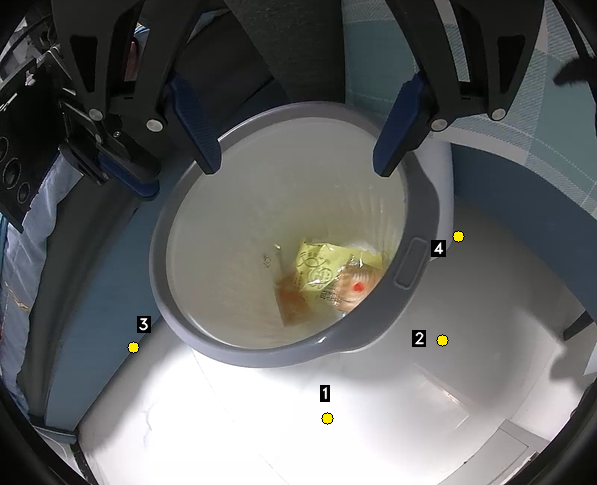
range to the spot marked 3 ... 13.6 in
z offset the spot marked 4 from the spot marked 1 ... 1.9 in
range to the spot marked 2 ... 8.7 in
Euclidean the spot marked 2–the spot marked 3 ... 22.0 in
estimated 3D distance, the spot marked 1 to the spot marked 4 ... 12.0 in
